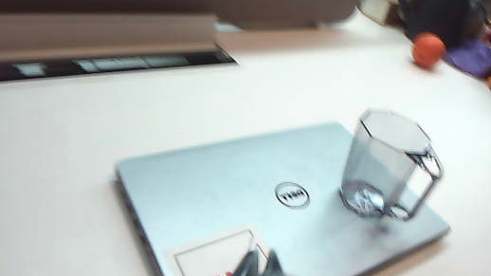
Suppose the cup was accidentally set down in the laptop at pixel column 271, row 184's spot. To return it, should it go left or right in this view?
right
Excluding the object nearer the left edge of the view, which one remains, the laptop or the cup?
the cup
